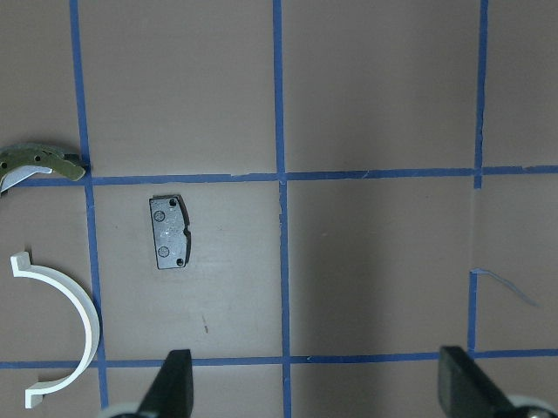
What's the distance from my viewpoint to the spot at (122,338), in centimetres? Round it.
52
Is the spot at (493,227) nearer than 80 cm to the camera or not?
yes
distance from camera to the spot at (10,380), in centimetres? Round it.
53
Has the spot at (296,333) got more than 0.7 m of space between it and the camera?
no
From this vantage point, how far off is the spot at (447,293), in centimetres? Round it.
52
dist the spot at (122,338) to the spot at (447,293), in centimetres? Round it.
42
